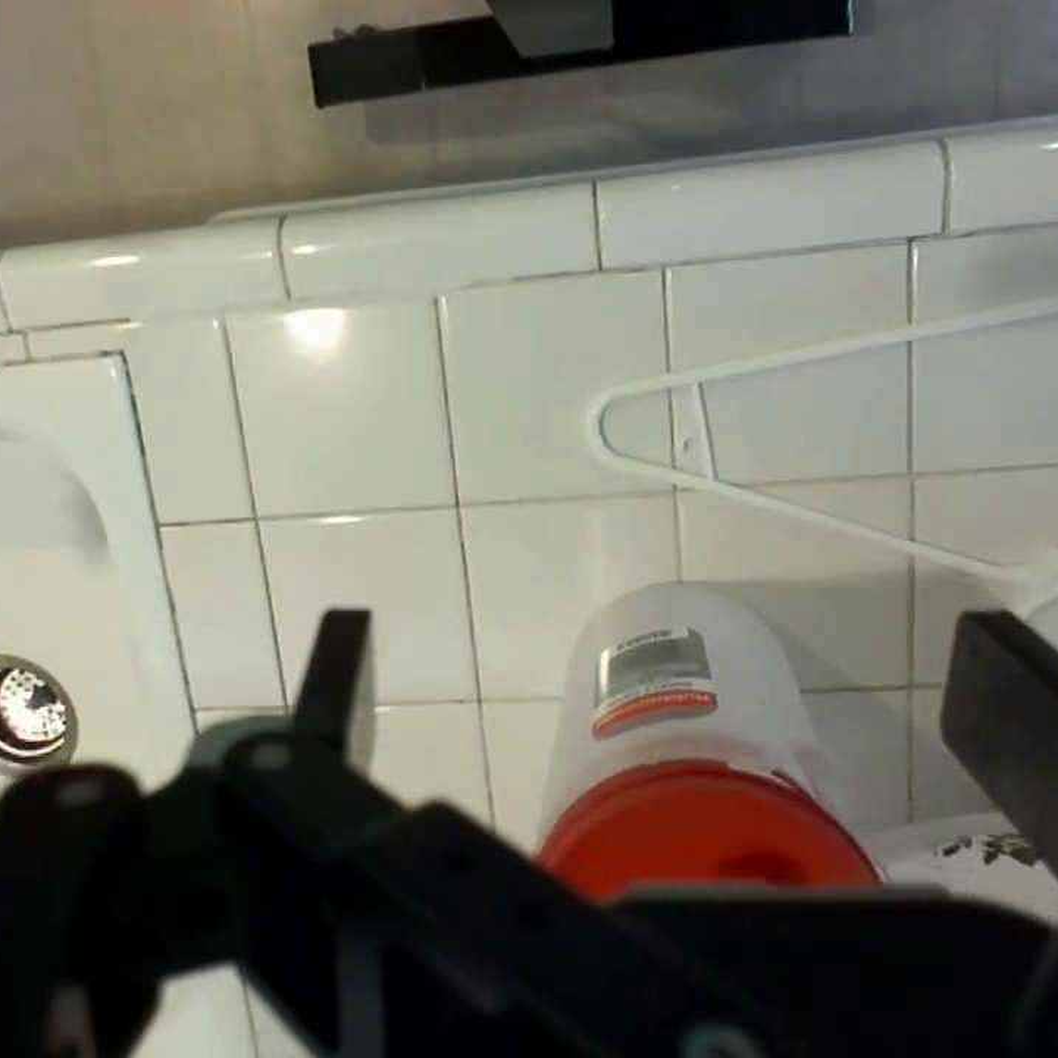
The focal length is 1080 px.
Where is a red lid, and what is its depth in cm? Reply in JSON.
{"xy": [685, 820], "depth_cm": 33.1}
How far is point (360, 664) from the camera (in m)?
0.14
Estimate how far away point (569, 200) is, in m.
0.51
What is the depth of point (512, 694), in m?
0.59
